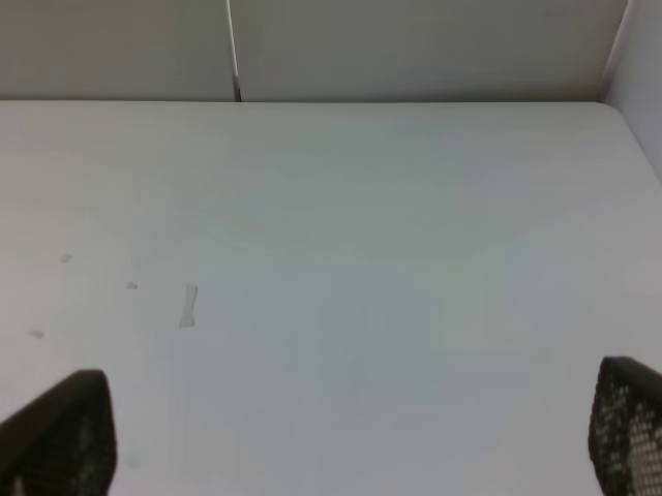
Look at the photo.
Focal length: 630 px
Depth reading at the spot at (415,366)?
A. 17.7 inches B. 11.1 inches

A

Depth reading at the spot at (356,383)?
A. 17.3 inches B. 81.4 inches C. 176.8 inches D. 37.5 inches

A

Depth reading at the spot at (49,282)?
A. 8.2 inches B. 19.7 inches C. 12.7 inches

B

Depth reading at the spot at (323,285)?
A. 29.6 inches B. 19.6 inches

B

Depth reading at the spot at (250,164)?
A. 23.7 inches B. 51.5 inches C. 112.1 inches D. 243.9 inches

A

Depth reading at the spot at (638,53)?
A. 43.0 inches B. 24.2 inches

B

